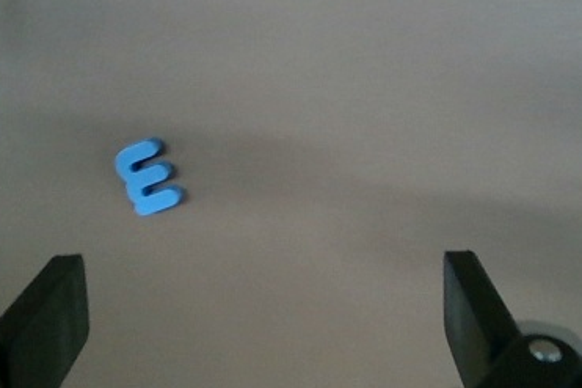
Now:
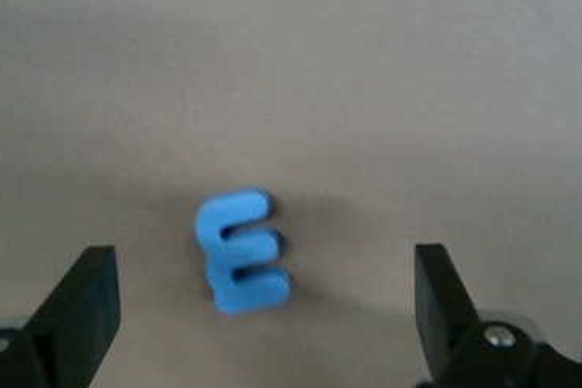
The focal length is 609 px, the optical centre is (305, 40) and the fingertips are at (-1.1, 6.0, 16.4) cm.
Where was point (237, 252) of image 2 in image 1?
[144, 177]
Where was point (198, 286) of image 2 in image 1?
[126, 201]
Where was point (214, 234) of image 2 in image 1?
[127, 168]
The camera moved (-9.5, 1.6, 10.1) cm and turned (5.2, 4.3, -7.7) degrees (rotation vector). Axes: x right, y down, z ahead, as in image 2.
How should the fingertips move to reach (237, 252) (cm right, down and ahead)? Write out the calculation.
Match in image 1: (144, 177)
Lens distortion: small
With the camera's turn undone = (144, 177) rotated by (-5.2, -4.3, 7.7) degrees = (68, 213)
Shift in x = 68 - 237 = -169 px
Pixels from centre = 68 - 305 = -237 px
Depth = (focal length * move right - pixels from centre * move ahead) / shift = (609 * (-9.5) - (-237) * 10.1) / (-169) = (-5785.5 - (-2393.7)) / (-169) = -3391.8 / (-169) = 20.1 cm
Right of the camera = (x - centre x) * depth / focal length = (237 - 305) * 20.1 / 609 = -2.2 cm
Down from the camera = (y - centre y) * depth / focal length = (252 - 40) * 20.1 / 609 = 7.0 cm
Offset = (right, down, depth) - fingertips = (-2.2, 7.0, 20.1) - (-1.1, 6.0, 16.4) = (-1.1, 1.0, 3.7) cm
Between the fingers? no
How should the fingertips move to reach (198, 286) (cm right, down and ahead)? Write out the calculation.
Match in image 1: (126, 201)
Lens distortion: small
With the camera's turn undone = (126, 201) rotated by (-5.2, -4.3, 7.7) degrees = (44, 237)
Shift in x = 44 - 198 = -154 px
Pixels from centre = 44 - 305 = -261 px
Depth = (focal length * move right - pixels from centre * move ahead) / shift = (609 * (-9.5) - (-261) * 10.1) / (-154) = (-5785.5 - (-2636.1)) / (-154) = -3149.4 / (-154) = 20.5 cm
Right of the camera = (x - centre x) * depth / focal length = (198 - 305) * 20.5 / 609 = -3.6 cm
Down from the camera = (y - centre y) * depth / focal length = (286 - 40) * 20.5 / 609 = 8.3 cm
Offset = (right, down, depth) - fingertips = (-3.6, 8.3, 20.5) - (-1.1, 6.0, 16.4) = (-2.5, 2.3, 4.1) cm
Between the fingers? no
